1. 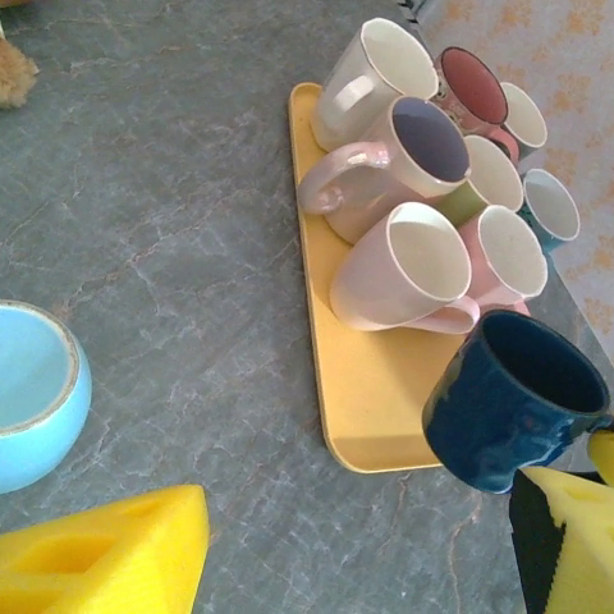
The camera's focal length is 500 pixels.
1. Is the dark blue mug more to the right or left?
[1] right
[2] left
[1]
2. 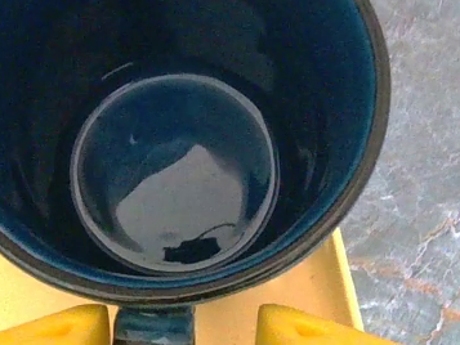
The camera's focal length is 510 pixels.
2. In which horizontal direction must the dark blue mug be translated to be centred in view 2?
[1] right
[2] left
[1]
